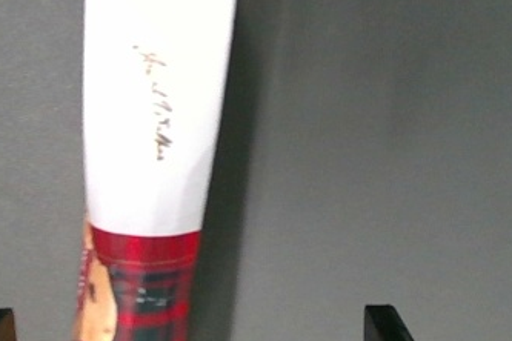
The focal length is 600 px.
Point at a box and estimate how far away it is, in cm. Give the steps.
Location: (151, 186)
Opposite edges: (86, 179), (208, 188)
Size in pixels = √((208 − 86)² + (188 − 179)²) = 122 px
Physical size ≈ 3.7 cm
Depth = focal length × physical size / size in pixels = 600 × 3.7 / 122 = 18.2 cm
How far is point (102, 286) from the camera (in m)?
0.18
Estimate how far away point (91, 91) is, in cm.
17.2
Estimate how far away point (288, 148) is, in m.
0.25
